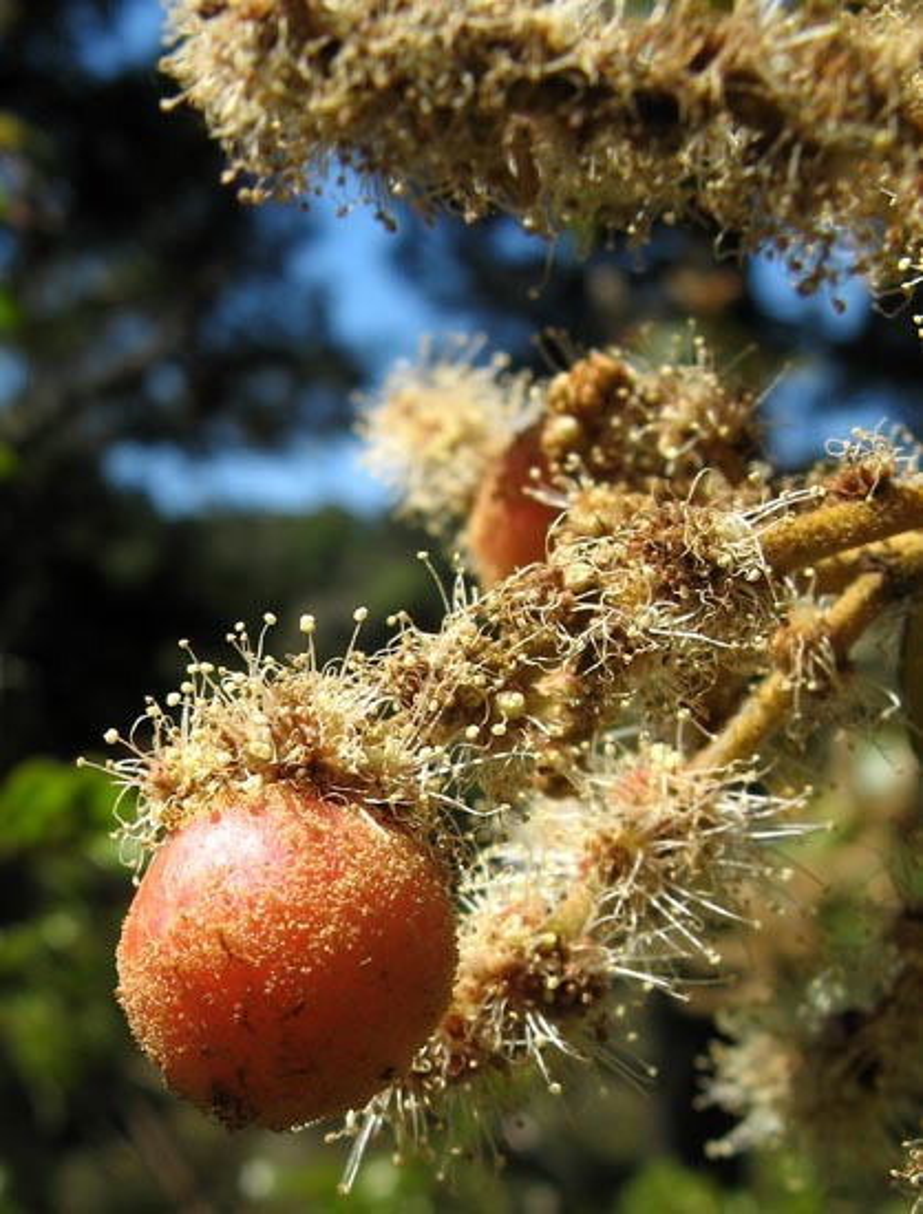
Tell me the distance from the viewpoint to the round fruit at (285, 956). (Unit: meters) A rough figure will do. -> 0.08
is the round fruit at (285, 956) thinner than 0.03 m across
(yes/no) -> yes
